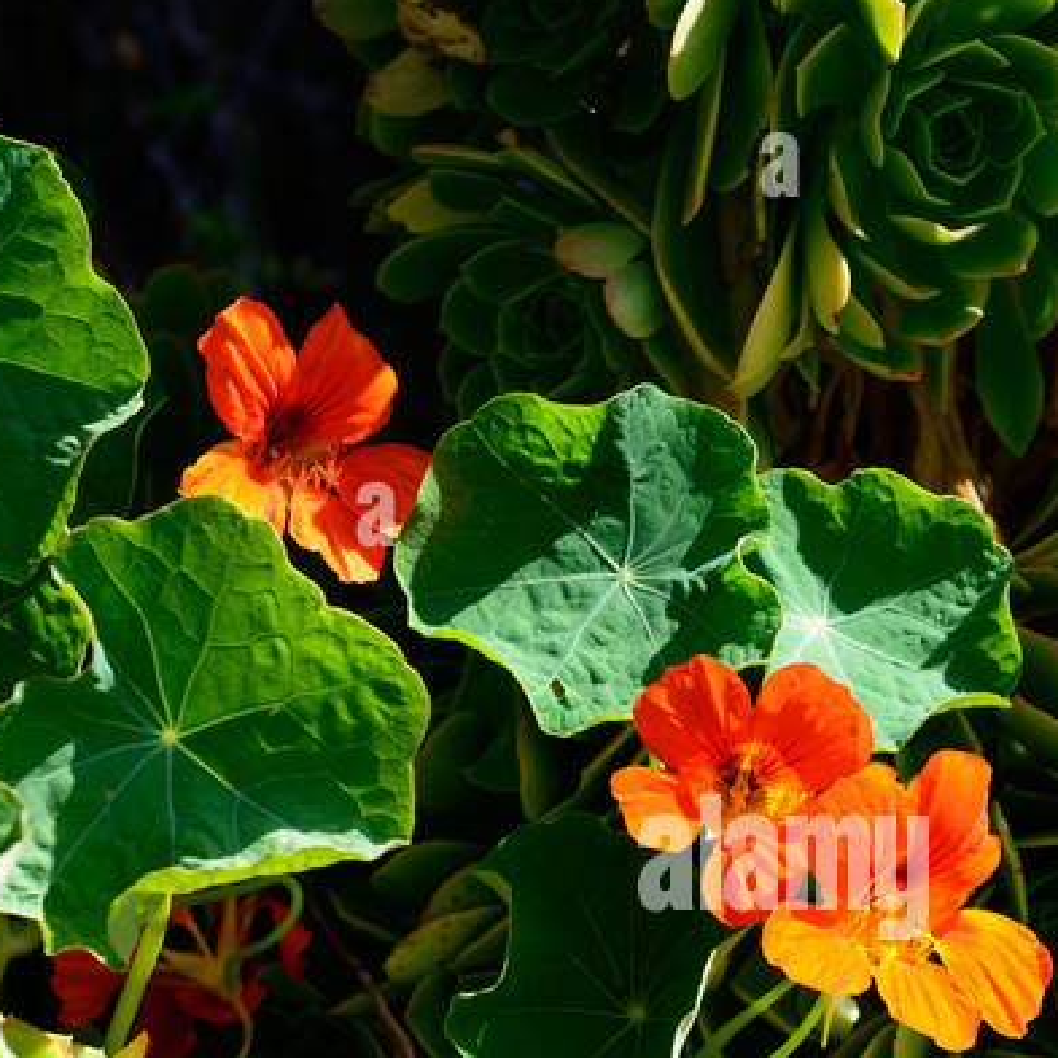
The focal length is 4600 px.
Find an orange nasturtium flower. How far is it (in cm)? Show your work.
Pixel: (919, 908)
Edges: (876, 773), (957, 1048)
Apparent span = sqrt((957 - 876)**2 + (1048 - 773)**2) = 287 px
True span ~ 5.3 cm
Depth = focal length * true span / apparent span = 4600 * 5.3 / 287 = 84.9 cm
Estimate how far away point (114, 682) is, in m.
0.827
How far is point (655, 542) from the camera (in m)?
0.864
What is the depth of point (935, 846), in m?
0.850
